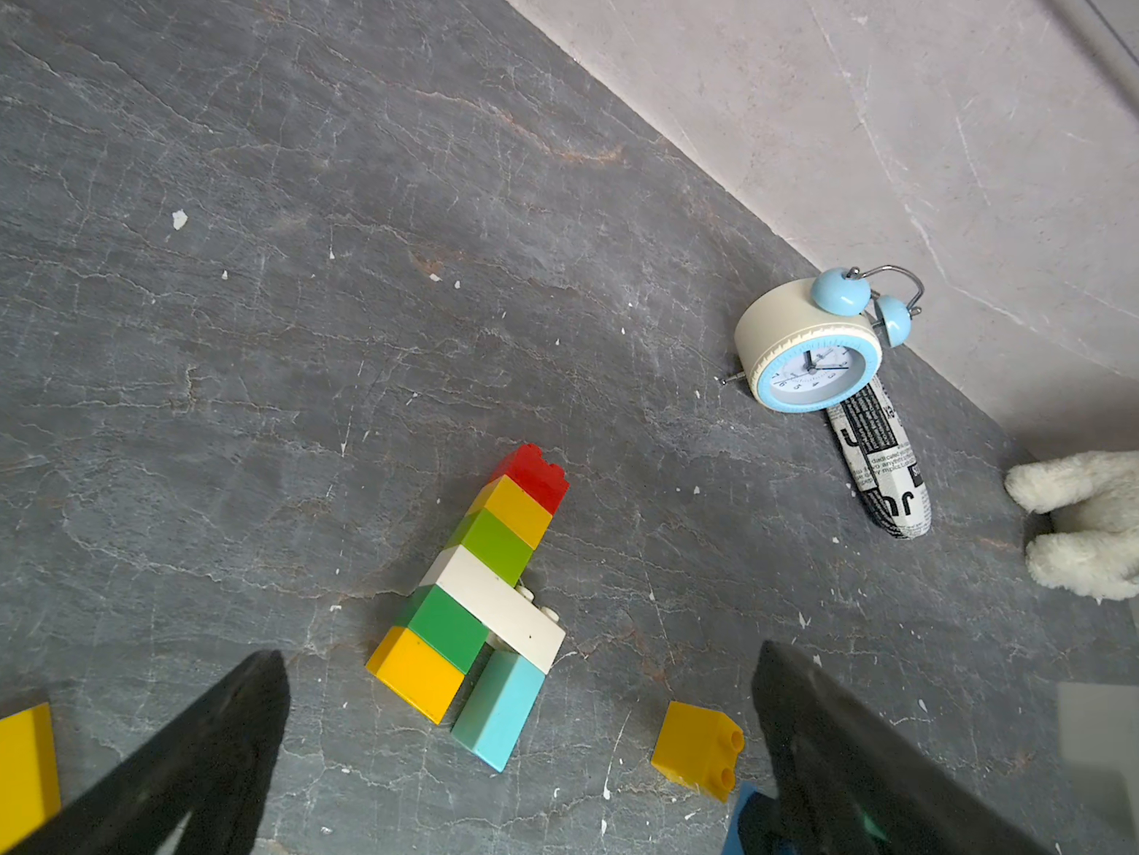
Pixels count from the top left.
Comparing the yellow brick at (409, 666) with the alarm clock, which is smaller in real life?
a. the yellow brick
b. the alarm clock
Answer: a
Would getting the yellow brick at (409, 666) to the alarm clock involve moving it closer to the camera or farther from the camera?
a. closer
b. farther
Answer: b
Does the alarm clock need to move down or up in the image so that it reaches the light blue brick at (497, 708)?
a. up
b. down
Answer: b
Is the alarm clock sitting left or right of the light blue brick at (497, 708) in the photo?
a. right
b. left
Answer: a
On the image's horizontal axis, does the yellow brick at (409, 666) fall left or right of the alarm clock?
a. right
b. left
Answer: b
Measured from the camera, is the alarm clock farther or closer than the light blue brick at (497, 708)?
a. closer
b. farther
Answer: b
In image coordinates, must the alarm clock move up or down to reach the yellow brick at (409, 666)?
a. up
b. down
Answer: b
